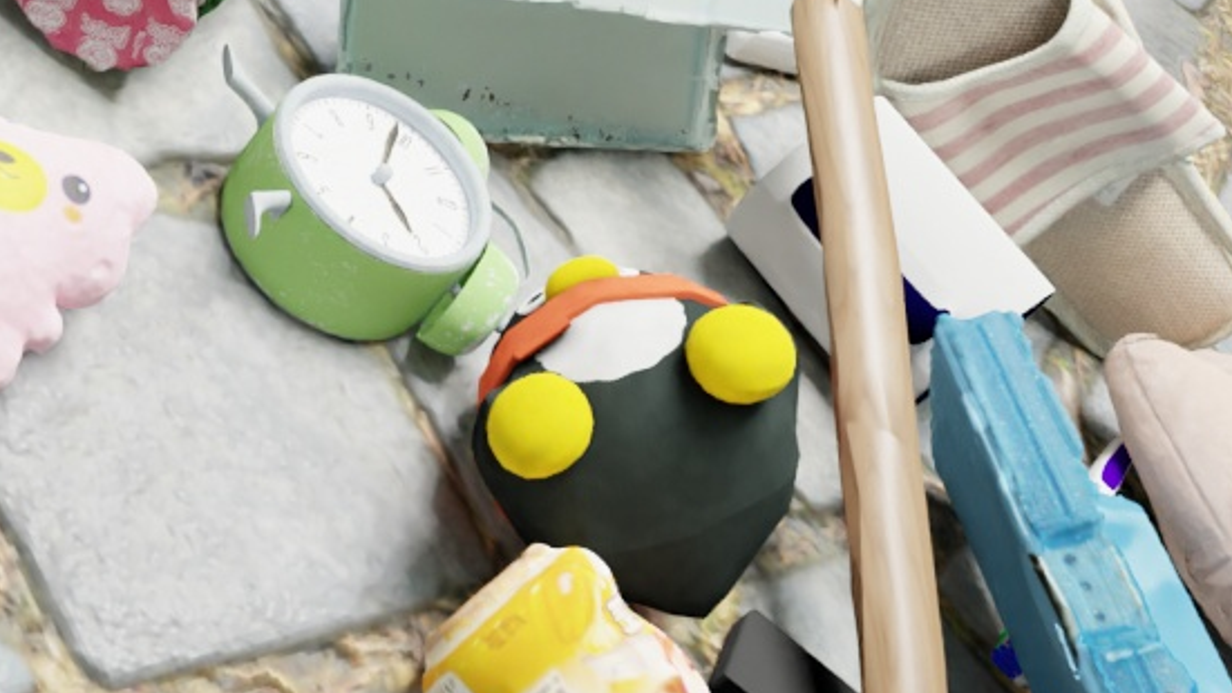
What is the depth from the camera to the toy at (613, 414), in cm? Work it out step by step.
Edge pixels: (636, 272), (636, 607)
Physical size parallel to the image plane ≈ 10.2 cm
Size in the image = 607 - 272 = 335 px
Focal length ≈ 2050 px
Distance = focal length × physical size / size in the image = 2050 × 10.2 / 335 = 62.4 cm
